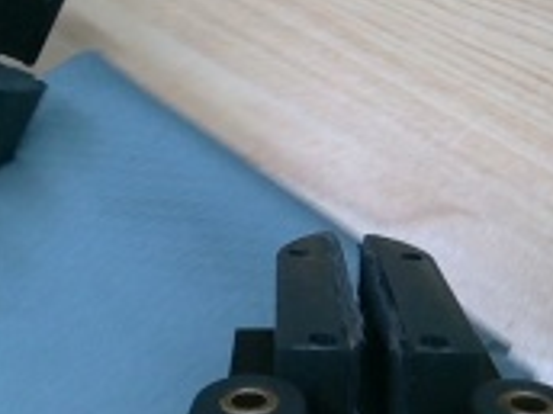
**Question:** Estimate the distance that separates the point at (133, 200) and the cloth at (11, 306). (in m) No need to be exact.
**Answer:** 0.03 metres

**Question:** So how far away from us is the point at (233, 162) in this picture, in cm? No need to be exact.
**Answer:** 14 centimetres

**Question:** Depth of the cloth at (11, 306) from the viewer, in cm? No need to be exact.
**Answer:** 14 centimetres

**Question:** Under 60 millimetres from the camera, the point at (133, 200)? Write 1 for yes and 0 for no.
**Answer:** 0

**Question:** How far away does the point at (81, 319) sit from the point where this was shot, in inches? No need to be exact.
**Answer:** 5 inches

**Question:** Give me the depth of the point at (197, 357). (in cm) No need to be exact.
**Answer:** 11 centimetres

